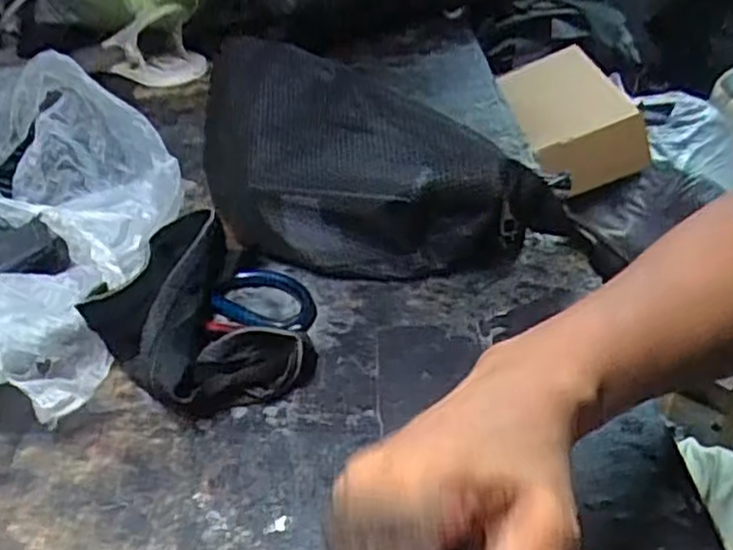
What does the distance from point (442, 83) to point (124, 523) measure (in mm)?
537

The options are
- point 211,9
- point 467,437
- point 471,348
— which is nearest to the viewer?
point 467,437

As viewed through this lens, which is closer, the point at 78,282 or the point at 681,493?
the point at 681,493

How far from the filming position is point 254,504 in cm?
36.0

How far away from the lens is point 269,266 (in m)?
0.52

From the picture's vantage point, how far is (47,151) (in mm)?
562

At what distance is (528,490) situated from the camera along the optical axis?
0.704 feet

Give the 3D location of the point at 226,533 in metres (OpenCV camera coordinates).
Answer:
(-0.068, 0.126, 0.348)

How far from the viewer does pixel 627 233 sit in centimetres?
86.8

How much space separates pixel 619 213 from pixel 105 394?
2.121ft

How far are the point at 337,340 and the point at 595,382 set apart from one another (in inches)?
8.35

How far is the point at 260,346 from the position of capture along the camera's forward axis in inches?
16.83

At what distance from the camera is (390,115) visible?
49.2 centimetres

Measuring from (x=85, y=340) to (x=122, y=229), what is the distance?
107 millimetres

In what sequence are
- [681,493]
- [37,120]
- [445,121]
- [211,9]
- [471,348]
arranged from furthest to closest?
1. [211,9]
2. [37,120]
3. [445,121]
4. [471,348]
5. [681,493]

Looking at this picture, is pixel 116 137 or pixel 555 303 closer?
pixel 555 303

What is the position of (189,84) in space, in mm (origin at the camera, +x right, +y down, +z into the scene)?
(-195, -210, 792)

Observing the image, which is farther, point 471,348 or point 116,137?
point 116,137

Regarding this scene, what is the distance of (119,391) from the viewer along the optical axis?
433 millimetres

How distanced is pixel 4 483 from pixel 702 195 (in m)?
0.76

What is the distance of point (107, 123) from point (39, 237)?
13.3 centimetres

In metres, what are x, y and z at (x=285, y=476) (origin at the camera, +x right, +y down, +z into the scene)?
(-0.042, 0.105, 0.373)

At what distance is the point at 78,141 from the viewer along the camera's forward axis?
590 mm
